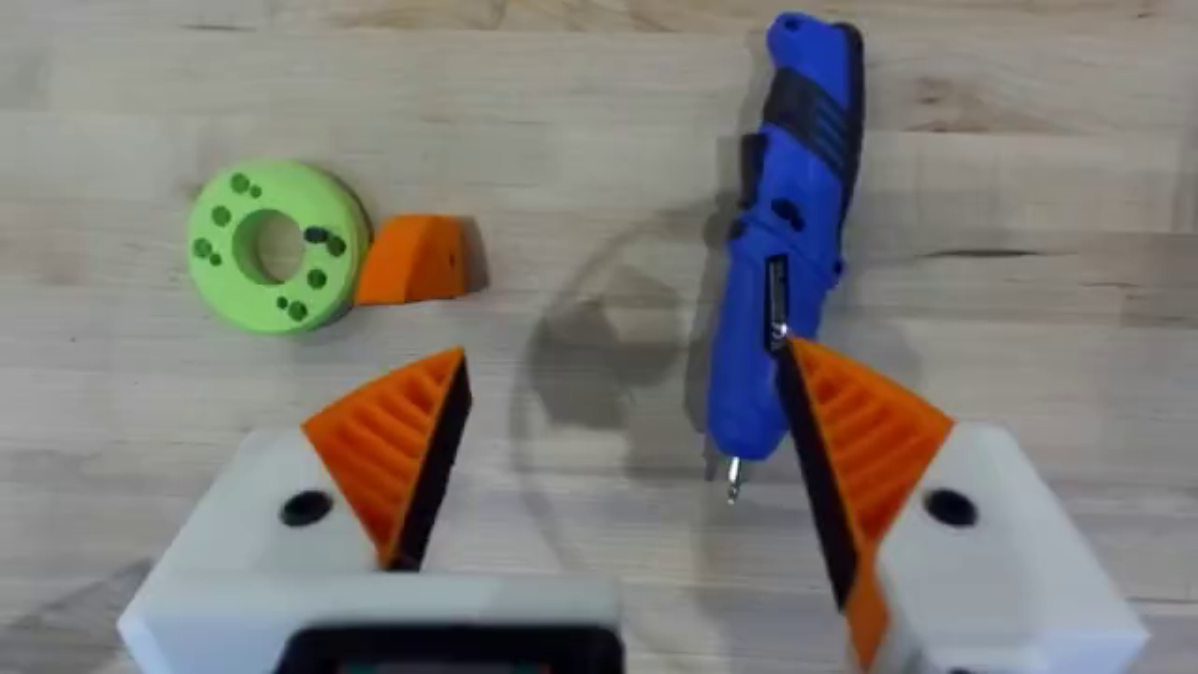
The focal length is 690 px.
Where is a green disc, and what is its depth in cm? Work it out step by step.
Position in the image: (268, 306)
Opposite edges: (245, 328), (301, 166)
Apparent size = √((301 - 245)² + (328 - 166)²) = 171 px
Real size ≈ 8.7 cm
Distance from the camera = focal length · real size / apparent size = 690 · 8.7 / 171 = 35.1 cm
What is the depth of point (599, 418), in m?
0.36
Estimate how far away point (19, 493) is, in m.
0.38
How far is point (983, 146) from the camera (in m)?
0.34
